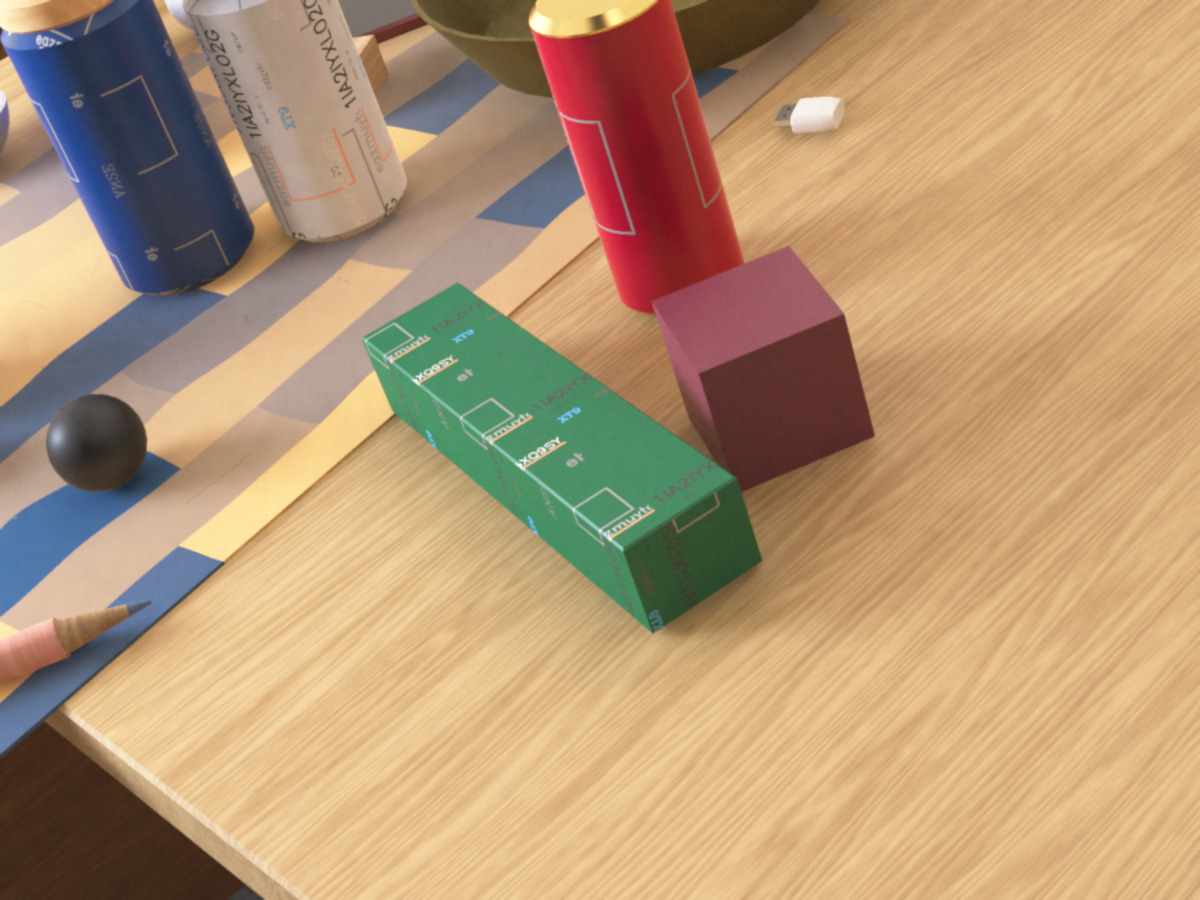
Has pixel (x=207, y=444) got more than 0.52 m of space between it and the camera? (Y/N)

Y

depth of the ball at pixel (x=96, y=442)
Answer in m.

From the lens, the ball at pixel (x=96, y=442) is about 0.789 m away.

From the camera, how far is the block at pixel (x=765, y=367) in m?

The distance between the lens and the block at pixel (x=765, y=367) is 0.677 m.

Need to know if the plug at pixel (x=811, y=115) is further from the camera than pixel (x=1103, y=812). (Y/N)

Y

